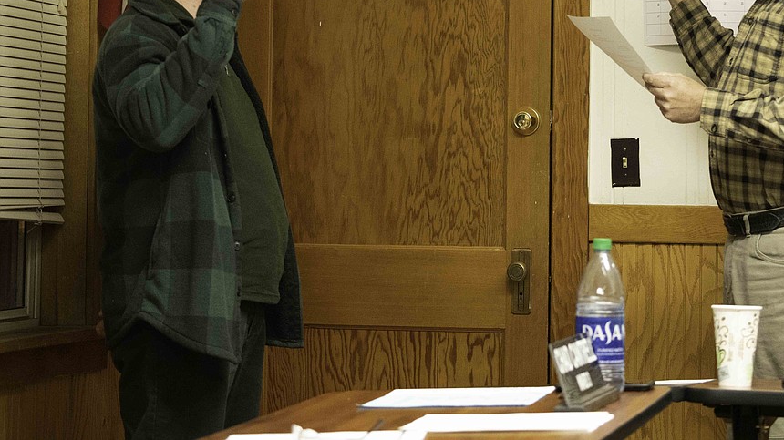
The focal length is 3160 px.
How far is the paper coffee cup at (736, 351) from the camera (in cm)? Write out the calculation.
Edges: (736, 305), (733, 388)
True span ≈ 15.1 cm
Span in the image = √((736 − 733)² + (388 − 305)²) = 83 px
Distance = focal length × true span / span in the image = 3160 × 15.1 / 83 = 574.9 cm
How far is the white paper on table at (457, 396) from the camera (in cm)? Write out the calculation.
Edges: (375, 398), (546, 396)
True span ≈ 30.2 cm
Span in the image = √((546 − 375)² + (398 − 396)²) = 171 px
Distance = focal length × true span / span in the image = 3160 × 30.2 / 171 = 558.1 cm
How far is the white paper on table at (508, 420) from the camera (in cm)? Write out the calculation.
Edges: (408, 423), (610, 420)
True span ≈ 34.2 cm
Span in the image = √((610 − 408)² + (423 − 420)²) = 202 px
Distance = focal length × true span / span in the image = 3160 × 34.2 / 202 = 535.0 cm
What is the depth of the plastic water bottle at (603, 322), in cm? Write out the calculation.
Edges: (605, 237), (605, 380)
True span ≈ 25.1 cm
Span in the image = 380 − 237 = 143 px
Distance = focal length × true span / span in the image = 3160 × 25.1 / 143 = 554.7 cm
